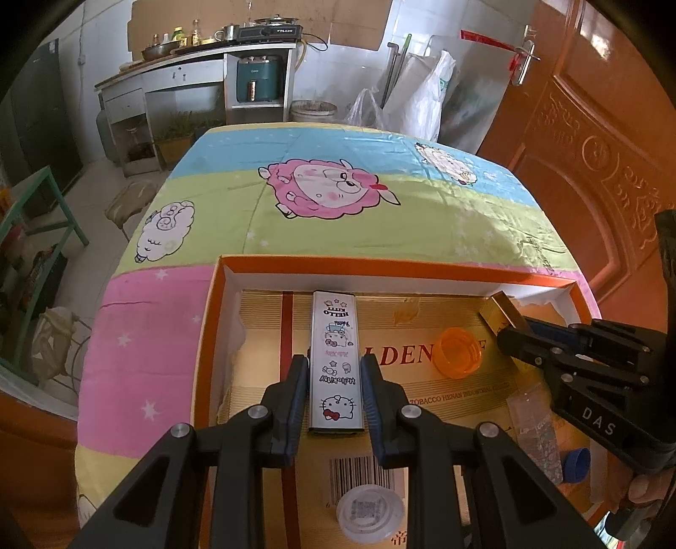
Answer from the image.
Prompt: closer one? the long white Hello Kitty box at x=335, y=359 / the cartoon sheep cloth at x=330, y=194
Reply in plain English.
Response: Closer: the long white Hello Kitty box

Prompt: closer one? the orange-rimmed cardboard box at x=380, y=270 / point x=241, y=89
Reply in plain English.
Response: Closer: the orange-rimmed cardboard box at x=380, y=270

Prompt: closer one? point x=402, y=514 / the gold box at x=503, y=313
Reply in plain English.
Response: Closer: point x=402, y=514

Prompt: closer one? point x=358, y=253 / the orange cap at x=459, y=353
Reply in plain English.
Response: Closer: the orange cap at x=459, y=353

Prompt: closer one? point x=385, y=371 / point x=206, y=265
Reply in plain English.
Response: Closer: point x=385, y=371

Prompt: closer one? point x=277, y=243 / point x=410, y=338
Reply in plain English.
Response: Closer: point x=410, y=338

